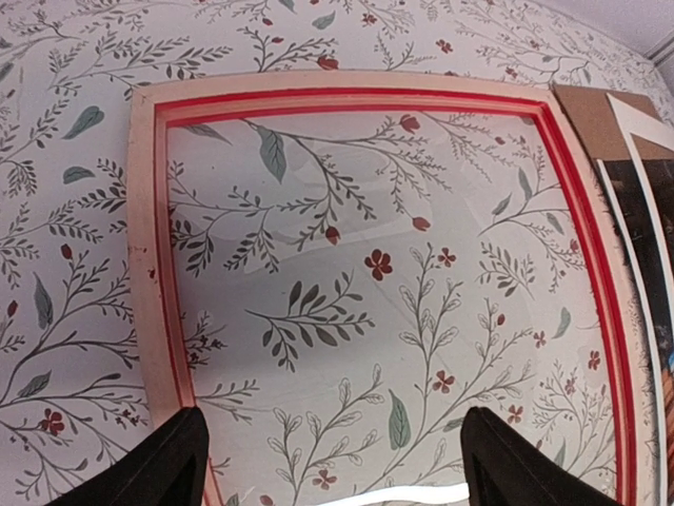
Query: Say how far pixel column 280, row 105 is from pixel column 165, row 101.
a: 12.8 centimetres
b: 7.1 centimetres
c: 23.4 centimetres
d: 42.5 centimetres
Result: b: 7.1 centimetres
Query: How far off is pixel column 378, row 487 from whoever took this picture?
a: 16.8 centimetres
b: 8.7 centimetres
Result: a: 16.8 centimetres
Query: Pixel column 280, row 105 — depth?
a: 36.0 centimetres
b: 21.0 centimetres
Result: b: 21.0 centimetres
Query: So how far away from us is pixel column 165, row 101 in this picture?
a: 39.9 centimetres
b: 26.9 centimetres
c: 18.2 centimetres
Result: c: 18.2 centimetres
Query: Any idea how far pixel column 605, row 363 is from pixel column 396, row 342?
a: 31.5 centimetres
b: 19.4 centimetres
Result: b: 19.4 centimetres
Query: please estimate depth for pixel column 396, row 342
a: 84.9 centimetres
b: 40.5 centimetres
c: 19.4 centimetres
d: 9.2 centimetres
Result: c: 19.4 centimetres
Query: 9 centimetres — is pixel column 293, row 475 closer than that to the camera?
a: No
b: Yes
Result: a: No
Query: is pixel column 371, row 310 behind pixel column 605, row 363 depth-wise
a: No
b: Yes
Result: a: No
